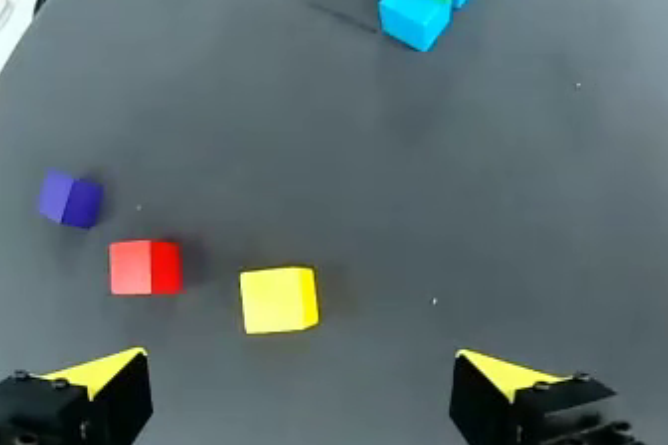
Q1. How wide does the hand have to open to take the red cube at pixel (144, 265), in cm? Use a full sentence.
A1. The span of the red cube at pixel (144, 265) from edge to edge is 2.9 centimeters.

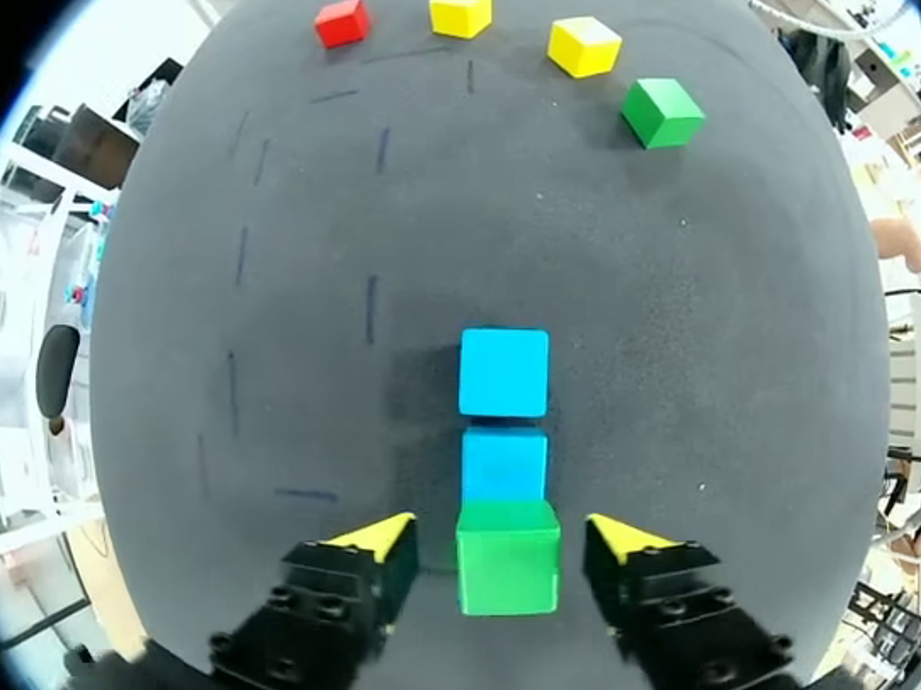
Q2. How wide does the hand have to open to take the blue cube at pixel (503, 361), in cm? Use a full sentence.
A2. The span of the blue cube at pixel (503, 361) from edge to edge is 2.9 centimeters.

